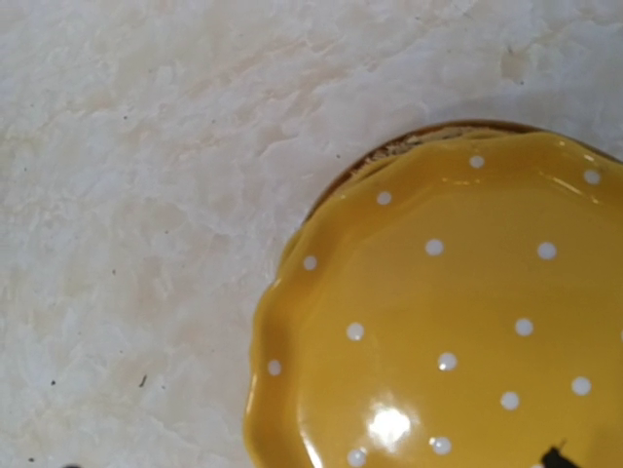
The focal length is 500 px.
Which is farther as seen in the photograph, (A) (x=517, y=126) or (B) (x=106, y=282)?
(B) (x=106, y=282)

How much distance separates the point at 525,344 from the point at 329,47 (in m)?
0.197

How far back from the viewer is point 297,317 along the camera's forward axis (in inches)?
8.31

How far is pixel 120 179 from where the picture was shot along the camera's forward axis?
314 mm

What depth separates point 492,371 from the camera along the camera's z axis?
177 mm

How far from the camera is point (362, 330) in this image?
0.662 feet

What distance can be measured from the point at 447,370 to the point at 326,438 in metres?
0.055

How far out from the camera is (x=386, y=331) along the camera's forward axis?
19.8 centimetres

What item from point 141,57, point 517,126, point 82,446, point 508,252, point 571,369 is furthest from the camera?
point 141,57

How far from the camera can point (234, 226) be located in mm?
279

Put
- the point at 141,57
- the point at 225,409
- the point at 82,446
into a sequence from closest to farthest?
the point at 225,409 < the point at 82,446 < the point at 141,57

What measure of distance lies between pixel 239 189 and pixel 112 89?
0.446ft

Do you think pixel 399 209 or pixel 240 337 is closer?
pixel 399 209

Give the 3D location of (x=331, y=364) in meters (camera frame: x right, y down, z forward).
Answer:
(0.010, 0.053, 0.201)

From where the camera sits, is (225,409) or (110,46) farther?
(110,46)

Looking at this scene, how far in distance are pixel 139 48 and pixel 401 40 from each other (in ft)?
0.609

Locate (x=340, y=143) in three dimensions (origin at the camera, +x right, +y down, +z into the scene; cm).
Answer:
(1.8, -4.9, 26.7)

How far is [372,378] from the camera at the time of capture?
19.3 cm

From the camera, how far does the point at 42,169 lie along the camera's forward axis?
342mm

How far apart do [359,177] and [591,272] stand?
0.104 m

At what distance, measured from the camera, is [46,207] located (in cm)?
33.3

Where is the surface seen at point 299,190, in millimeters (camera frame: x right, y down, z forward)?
(-4, -24, 270)

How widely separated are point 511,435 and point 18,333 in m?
0.321
